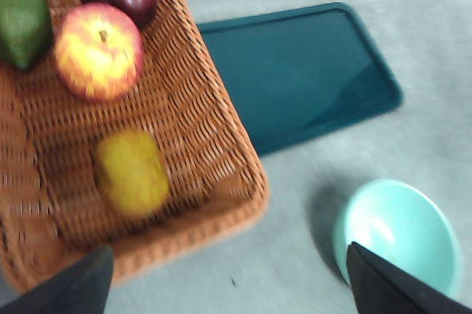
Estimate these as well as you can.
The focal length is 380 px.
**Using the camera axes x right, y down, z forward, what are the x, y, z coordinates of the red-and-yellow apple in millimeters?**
(-101, -85, 291)

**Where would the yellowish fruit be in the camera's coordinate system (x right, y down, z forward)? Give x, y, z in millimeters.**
(-76, 7, 286)

